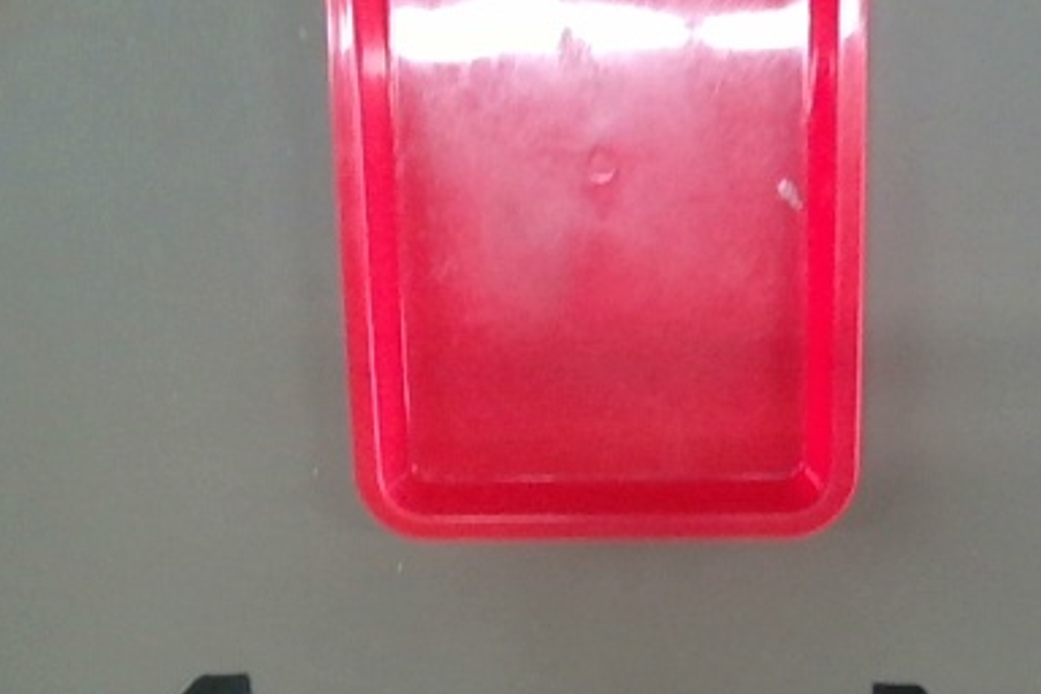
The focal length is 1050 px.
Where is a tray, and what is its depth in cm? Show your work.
Position in the image: (600, 77)
Edges: (340, 204), (863, 204)
Size in pixels = 863 - 340 = 523 px
Actual size: about 26.3 cm
Distance = focal length * actual size / size in pixels = 1050 * 26.3 / 523 = 52.8 cm
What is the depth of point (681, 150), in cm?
54.9
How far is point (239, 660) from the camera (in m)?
0.606
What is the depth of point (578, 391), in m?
0.572
